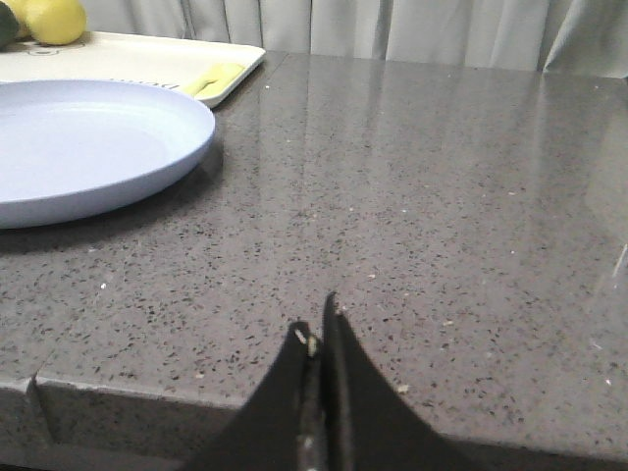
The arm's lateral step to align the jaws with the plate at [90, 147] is 0.170 m left.
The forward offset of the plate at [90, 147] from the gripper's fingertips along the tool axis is 0.264 m.
